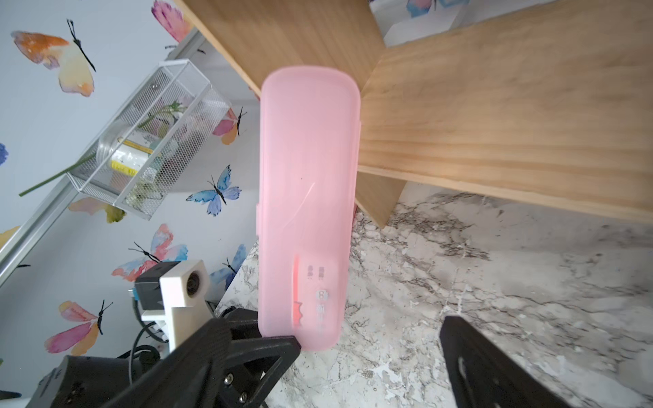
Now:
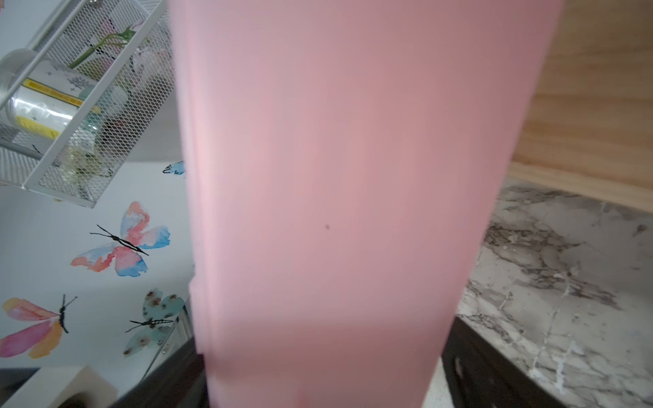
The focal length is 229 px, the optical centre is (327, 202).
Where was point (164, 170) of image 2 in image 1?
[187, 199]
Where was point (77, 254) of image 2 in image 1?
[117, 265]
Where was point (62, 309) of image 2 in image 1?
[101, 313]
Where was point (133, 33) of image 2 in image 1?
[178, 104]
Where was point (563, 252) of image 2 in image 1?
[462, 231]
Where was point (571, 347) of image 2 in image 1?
[466, 288]
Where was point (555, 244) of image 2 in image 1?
[458, 227]
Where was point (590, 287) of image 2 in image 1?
[476, 250]
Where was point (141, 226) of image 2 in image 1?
[167, 244]
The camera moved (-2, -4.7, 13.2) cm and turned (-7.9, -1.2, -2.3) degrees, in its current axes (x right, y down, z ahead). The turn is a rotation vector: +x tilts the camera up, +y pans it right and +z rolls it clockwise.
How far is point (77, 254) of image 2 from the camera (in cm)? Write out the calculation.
Same point in image 1: (117, 265)
Lens distortion: small
Without the rotation = (117, 265) rotated by (7.9, 1.2, 2.3) degrees = (129, 223)
Shift in x = 129 − 77 = 52 px
Pixels from centre = 129 − 327 = -198 px
Depth = (focal length × move right − pixels from centre × move ahead) ÷ shift = (229 × (-2) − (-198) × 13.2) ÷ 52 = (-458 − (-2613.6)) ÷ 52 = 2155.6 ÷ 52 = 41.5 cm
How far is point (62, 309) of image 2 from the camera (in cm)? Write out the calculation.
Same point in image 1: (101, 313)
Lens distortion: small, but non-square pixels can throw off triangulation
Depth ≈ 42.4 cm
